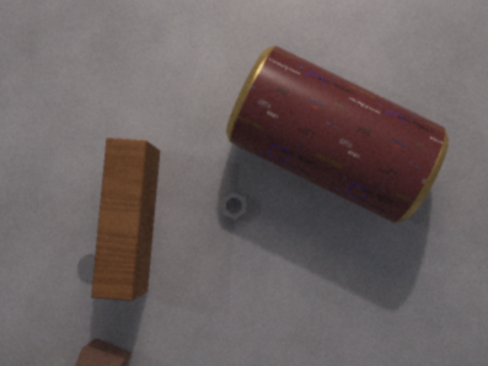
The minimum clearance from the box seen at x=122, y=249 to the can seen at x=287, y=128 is 1.8 in.
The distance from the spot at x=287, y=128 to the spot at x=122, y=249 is 4.7 in.
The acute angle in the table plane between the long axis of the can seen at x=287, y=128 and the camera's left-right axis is 26°.
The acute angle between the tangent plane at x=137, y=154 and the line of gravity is 89°.
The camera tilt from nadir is 4°.
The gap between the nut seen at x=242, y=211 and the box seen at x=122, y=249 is 1.7 in.
